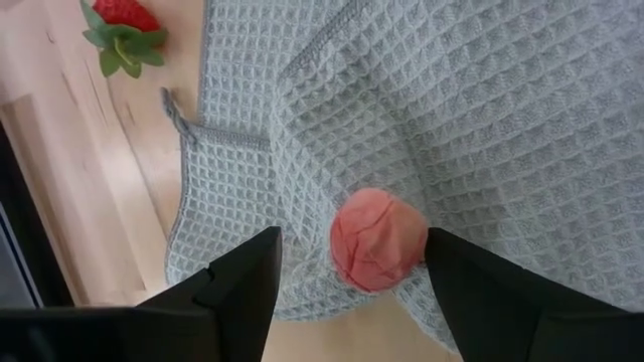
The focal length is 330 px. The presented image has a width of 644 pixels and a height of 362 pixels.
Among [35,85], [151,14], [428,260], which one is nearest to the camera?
[428,260]

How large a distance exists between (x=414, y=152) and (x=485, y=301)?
75 millimetres

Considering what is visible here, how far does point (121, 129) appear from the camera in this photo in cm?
21.6

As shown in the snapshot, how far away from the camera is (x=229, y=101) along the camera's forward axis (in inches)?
7.02

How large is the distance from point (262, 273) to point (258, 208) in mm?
104

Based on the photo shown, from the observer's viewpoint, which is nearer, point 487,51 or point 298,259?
point 487,51

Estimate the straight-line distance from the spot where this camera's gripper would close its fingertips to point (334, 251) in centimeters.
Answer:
0.8

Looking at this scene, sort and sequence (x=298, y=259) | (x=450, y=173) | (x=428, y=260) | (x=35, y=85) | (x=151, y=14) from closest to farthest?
(x=428, y=260) < (x=450, y=173) < (x=298, y=259) < (x=151, y=14) < (x=35, y=85)

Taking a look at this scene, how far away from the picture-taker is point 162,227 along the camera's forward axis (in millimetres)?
222

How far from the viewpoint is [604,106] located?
10.6cm

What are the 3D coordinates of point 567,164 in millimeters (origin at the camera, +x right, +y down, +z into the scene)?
(85, -7, 113)

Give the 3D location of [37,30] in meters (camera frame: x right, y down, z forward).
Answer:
(-0.197, -0.105, 0.222)

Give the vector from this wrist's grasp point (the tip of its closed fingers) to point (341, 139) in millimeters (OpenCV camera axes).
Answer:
(-3, -38, 26)

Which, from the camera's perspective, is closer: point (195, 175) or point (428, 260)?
point (428, 260)

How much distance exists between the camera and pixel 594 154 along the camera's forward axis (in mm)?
109

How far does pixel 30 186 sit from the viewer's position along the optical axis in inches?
10.53

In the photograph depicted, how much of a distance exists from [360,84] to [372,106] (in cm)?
1.1

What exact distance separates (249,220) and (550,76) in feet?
0.51

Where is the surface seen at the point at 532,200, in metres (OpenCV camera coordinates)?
(0.076, 0.006, 0.119)

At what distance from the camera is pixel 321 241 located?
5.52 inches

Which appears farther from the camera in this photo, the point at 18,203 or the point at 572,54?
the point at 18,203

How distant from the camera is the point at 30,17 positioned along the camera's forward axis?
221 mm

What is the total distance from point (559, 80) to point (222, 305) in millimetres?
124

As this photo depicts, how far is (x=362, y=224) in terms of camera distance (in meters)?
0.11

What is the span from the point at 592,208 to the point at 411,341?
0.11 meters

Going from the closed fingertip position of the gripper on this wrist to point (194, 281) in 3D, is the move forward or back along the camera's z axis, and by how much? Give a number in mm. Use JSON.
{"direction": "back", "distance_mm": 41}

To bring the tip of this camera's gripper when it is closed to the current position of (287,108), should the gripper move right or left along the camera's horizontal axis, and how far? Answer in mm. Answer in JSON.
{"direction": "left", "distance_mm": 27}
